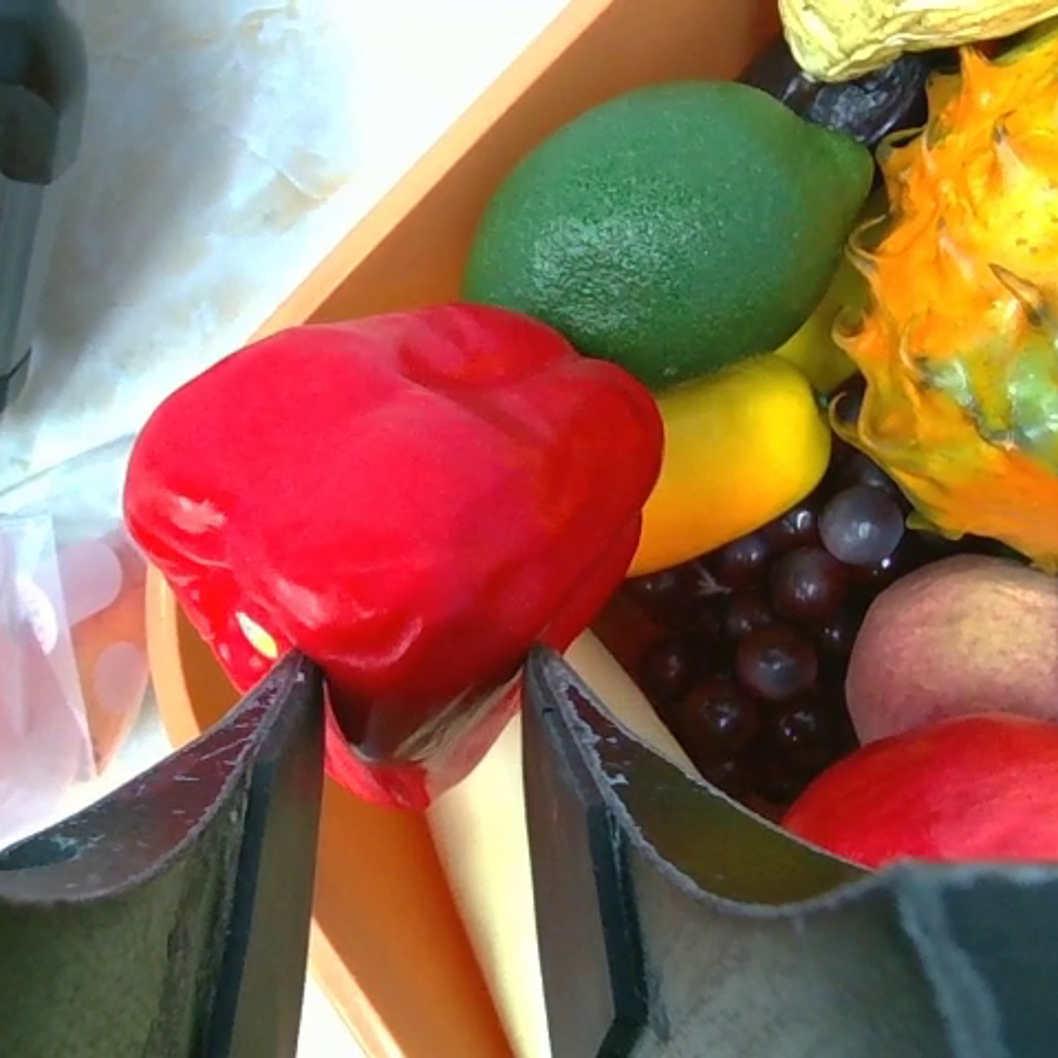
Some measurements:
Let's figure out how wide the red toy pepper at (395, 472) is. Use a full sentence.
The real width of the red toy pepper at (395, 472) is roughly 7.1 centimetres.
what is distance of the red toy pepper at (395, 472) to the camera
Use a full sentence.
The estimated depth of the red toy pepper at (395, 472) from the camera is 13.2 centimetres.
